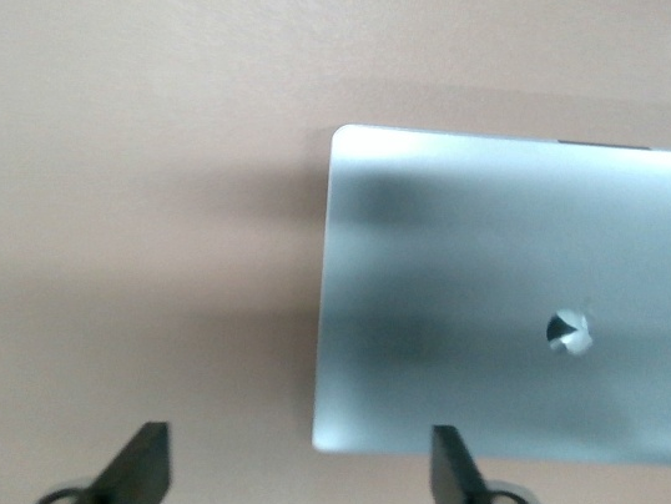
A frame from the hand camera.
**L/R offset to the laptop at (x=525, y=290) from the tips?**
Right by 5.0 inches

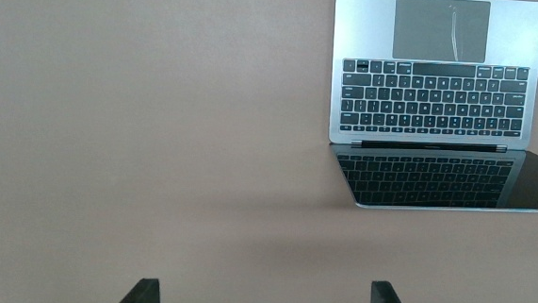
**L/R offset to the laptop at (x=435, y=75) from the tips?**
Right by 8.6 inches

